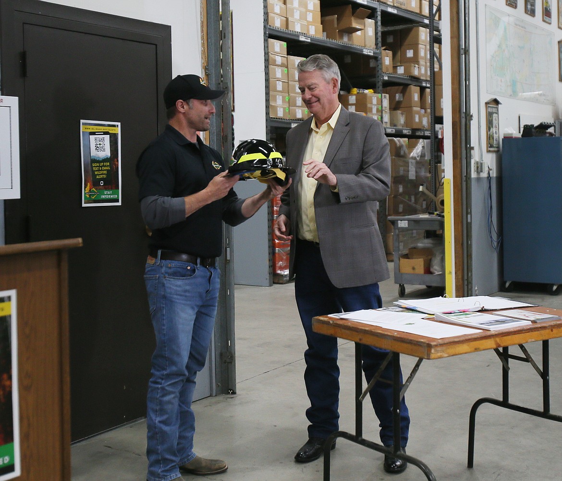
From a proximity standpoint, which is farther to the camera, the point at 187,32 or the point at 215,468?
the point at 187,32

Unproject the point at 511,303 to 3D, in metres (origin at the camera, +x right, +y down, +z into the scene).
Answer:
(0.83, 0.23, 2.40)

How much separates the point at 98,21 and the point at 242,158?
1119 mm

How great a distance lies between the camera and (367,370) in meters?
2.71

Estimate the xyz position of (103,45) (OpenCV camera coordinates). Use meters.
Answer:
(-0.80, -0.87, 2.99)

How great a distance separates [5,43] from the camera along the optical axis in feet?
8.62

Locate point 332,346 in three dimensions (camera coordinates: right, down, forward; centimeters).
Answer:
(21, 44, 279)

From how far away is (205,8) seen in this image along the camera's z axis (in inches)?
140

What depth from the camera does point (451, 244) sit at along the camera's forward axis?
5.79 metres

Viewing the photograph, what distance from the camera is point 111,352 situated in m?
3.12

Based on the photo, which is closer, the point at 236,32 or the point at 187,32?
the point at 187,32

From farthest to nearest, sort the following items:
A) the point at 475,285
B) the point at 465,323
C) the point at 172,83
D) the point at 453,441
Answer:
the point at 475,285 > the point at 453,441 > the point at 172,83 > the point at 465,323

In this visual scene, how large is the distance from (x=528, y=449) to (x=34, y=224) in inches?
89.8

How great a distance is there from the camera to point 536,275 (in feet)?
21.1

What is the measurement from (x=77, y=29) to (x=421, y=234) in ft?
16.1

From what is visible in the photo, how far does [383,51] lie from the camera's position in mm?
8641

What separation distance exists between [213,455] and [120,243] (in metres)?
1.05

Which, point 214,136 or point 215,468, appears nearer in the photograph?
point 215,468

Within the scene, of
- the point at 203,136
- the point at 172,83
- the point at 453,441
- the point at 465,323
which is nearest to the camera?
the point at 465,323

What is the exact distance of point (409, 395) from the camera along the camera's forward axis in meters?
3.60

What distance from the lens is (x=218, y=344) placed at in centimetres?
366

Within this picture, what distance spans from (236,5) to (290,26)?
0.64 meters

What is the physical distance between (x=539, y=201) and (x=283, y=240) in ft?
14.1
